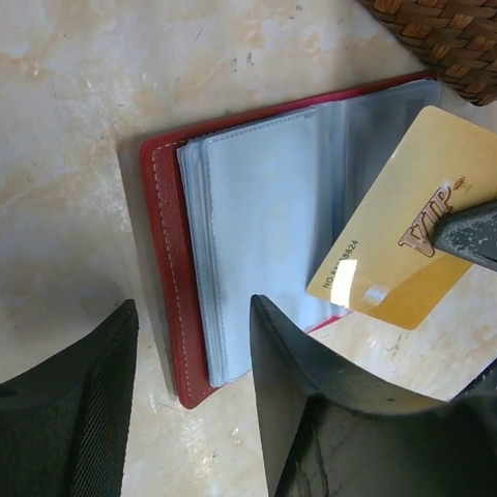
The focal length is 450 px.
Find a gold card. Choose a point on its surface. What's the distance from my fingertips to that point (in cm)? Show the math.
Where the fingertips would meet: pixel (195, 307), depth ≈ 14.9 cm
Gold card: pixel (458, 166), depth ≈ 15.7 cm
Forward = object depth − fingertip depth = 15.7 − 14.9 = 0.8 cm
Right of the fingertips ≈ 9.3 cm
Down from the fingertips ≈ -4.8 cm
Straight-line distance = √(forward² + right² + down²) = √(0.8² + 9.3² + (-4.8)²) = 10.5 cm
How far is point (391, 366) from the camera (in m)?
0.266
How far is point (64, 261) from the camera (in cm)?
13.5
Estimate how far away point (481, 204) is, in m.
0.163
